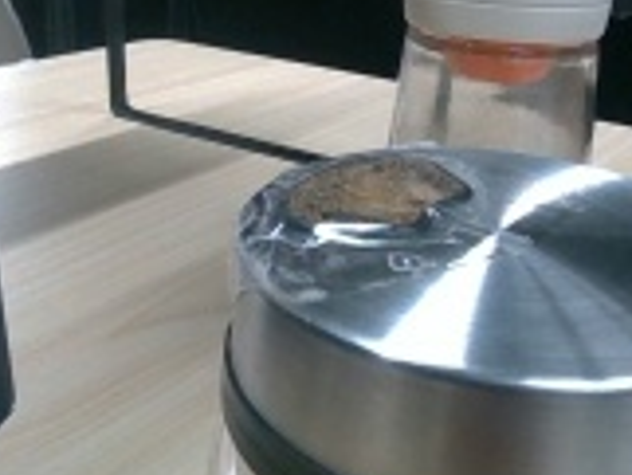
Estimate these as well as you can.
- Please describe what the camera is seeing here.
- A round container with a shiny brushed-metal lid fills the lower right, with a brownish patch and some clear, plastic-like film near the lid's edge. Behind it stands a clear container with a white cap, and a thin dark bar bends across the table on the left. The background beyond the table is mostly dark.
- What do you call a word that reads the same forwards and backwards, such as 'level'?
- It is called a palindrome.
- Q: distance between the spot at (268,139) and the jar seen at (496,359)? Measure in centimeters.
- ~42.2 centimetres
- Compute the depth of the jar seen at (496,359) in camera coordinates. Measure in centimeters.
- ~7.8 centimetres
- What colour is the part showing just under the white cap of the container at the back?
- It is orange.
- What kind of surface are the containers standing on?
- A light wood-grain tabletop.
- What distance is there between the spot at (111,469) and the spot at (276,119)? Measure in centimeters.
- ~33.2 centimetres
